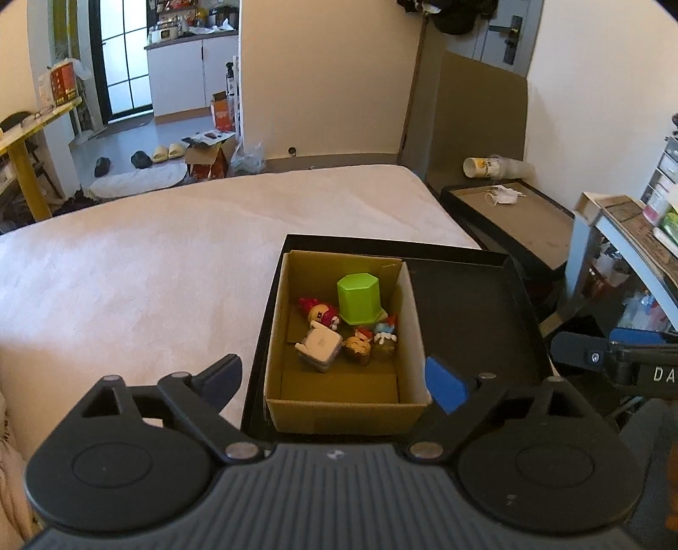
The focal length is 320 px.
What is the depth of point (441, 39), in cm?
109.4
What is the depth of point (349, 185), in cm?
68.1
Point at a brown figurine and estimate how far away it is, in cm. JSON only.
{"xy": [358, 347], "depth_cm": 36.9}
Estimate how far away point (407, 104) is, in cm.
152.6
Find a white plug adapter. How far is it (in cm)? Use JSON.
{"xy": [320, 345], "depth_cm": 34.7}
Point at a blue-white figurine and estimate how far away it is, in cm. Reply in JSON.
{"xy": [386, 334], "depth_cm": 37.7}
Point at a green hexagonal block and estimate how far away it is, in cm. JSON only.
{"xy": [360, 298], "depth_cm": 37.1}
